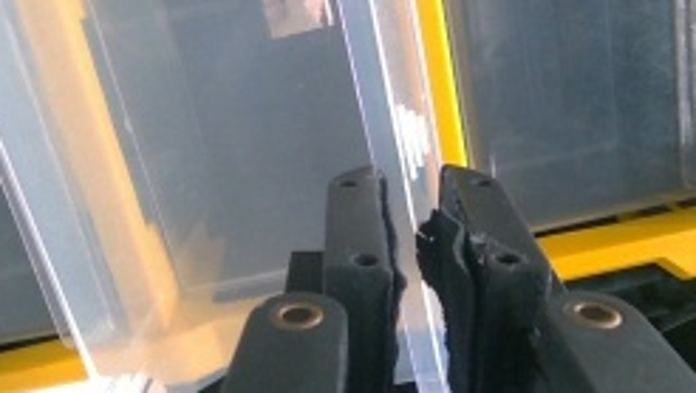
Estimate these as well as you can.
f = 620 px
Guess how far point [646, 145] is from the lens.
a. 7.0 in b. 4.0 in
a

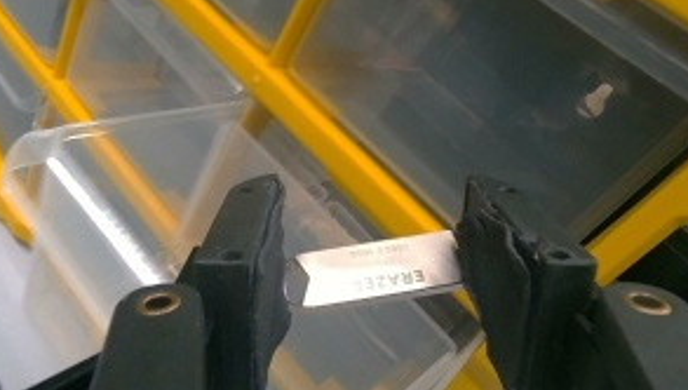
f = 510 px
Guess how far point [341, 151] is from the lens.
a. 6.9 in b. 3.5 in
a

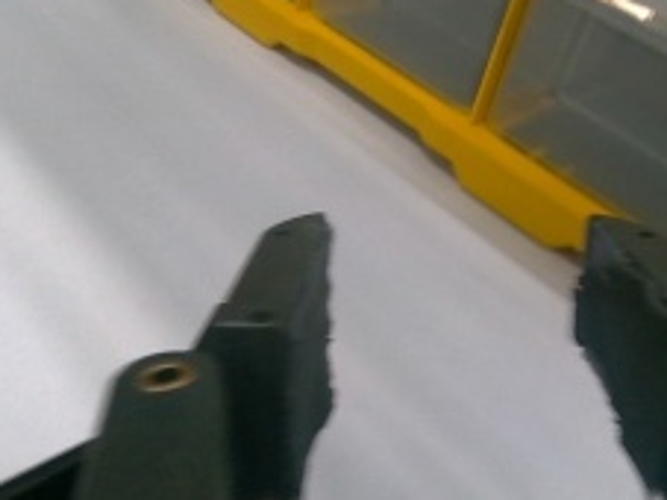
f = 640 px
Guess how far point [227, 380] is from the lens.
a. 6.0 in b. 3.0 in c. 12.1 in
b

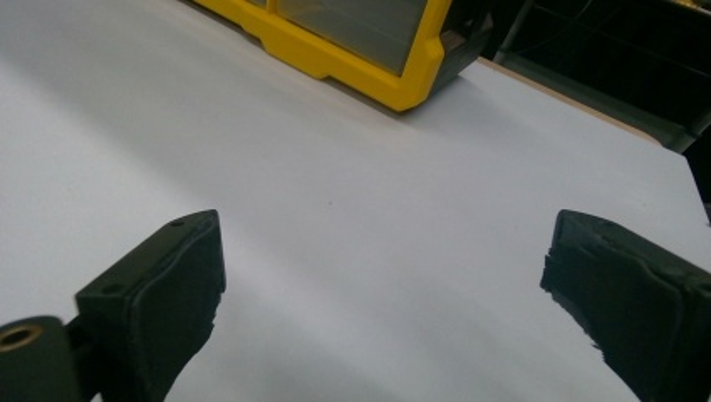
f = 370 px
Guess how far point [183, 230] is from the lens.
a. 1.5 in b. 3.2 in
b

